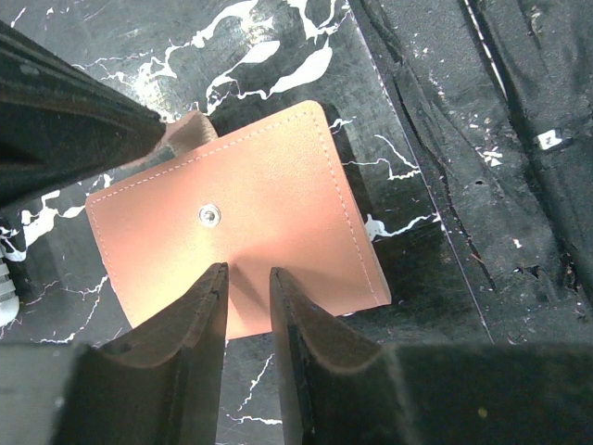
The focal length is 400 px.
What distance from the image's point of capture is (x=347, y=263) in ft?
0.47

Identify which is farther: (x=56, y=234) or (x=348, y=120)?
(x=56, y=234)

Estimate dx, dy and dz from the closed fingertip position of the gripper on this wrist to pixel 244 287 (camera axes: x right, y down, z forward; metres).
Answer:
(-0.002, 0.006, 0.004)

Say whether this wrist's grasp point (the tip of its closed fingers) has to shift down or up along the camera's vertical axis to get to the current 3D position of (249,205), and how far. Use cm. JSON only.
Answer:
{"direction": "up", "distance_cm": 2.5}

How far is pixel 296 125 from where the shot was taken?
13.9cm

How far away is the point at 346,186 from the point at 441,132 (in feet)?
0.14

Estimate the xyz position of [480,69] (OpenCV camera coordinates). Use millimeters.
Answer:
(62, -52, 144)

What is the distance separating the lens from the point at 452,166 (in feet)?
0.50

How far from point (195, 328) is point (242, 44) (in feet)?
0.37

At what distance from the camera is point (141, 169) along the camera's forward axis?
17.2 cm

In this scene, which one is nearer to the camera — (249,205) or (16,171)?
(16,171)

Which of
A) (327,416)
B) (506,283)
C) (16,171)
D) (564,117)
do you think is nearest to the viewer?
(327,416)

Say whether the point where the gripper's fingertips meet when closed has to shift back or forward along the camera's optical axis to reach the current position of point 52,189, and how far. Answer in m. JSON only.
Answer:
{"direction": "back", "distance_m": 0.039}

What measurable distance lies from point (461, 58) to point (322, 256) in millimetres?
83

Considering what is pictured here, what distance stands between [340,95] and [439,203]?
0.05 metres

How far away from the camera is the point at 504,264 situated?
0.15m

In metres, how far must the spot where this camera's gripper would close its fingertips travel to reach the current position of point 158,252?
0.04

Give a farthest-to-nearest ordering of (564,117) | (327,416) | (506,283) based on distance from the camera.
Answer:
(506,283) → (564,117) → (327,416)

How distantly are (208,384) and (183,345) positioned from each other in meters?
0.03

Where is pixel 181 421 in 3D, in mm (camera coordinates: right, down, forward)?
(-19, 32, 62)

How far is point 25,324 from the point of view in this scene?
0.21 meters

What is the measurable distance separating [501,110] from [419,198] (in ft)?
0.13

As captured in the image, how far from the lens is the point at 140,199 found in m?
0.15

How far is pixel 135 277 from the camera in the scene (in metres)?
0.16

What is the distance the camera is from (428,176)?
5.80 inches

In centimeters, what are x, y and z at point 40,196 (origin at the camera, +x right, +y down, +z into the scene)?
(-7.4, -0.8, 10.8)
